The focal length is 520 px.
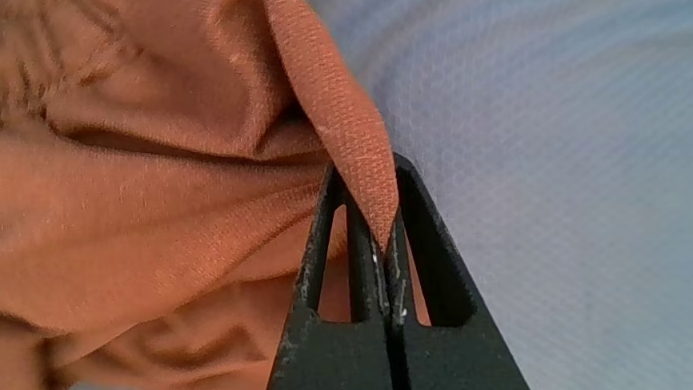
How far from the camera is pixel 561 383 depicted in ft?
1.211

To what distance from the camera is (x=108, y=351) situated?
27.7cm

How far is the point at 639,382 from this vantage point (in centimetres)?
37.7

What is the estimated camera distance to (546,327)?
361 mm

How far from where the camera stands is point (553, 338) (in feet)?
1.190

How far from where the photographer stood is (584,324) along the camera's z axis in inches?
14.35

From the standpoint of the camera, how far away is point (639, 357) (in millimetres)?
374

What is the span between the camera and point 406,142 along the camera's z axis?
319mm
